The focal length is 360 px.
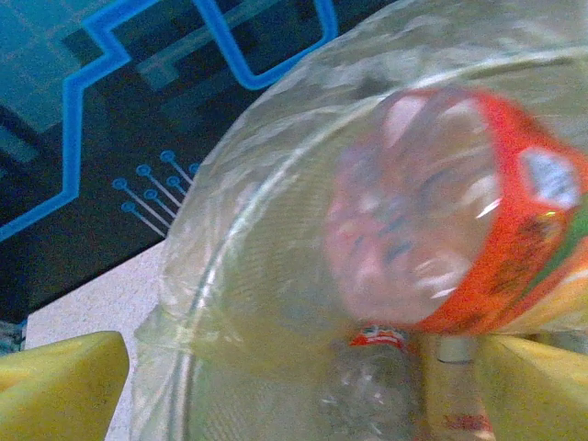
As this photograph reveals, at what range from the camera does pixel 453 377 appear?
0.153m

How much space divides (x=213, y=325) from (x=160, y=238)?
46.3 cm

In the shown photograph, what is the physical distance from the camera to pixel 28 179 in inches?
16.47

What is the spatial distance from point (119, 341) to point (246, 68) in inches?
15.15

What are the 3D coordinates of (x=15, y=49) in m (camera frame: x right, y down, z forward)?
(-0.256, -0.157, 0.325)

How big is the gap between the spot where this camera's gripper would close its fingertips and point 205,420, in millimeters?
64

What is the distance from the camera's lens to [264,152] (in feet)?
0.508

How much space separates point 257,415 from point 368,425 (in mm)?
89

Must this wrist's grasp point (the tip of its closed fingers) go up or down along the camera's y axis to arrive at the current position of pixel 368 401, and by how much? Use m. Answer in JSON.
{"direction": "down", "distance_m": 0.075}

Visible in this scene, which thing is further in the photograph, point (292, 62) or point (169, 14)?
point (292, 62)

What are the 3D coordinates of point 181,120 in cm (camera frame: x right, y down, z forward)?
(-13.7, -12.1, 43.4)

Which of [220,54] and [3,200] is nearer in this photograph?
[220,54]

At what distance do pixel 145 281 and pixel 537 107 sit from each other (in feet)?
1.692

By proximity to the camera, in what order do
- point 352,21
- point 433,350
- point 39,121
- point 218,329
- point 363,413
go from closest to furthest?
point 218,329 → point 433,350 → point 363,413 → point 39,121 → point 352,21

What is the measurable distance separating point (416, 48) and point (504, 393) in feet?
0.438

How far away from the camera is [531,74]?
0.508 ft

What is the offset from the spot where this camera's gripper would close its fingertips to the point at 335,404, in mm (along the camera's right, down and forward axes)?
(25, 80, 127)

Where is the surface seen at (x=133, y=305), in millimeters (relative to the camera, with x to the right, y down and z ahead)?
(-232, 124, 514)

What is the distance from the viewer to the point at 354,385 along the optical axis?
220 millimetres

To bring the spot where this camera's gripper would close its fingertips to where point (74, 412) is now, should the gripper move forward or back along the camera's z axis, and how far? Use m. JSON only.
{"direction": "back", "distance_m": 0.019}

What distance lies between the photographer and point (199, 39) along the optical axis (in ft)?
1.229

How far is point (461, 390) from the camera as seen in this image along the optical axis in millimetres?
148

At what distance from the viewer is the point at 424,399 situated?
0.524 feet

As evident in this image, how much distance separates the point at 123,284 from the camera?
54.1 cm

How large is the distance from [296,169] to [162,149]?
0.346 metres

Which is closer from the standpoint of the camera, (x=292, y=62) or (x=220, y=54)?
(x=220, y=54)

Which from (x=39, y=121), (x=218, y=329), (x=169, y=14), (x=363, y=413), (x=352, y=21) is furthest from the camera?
(x=352, y=21)
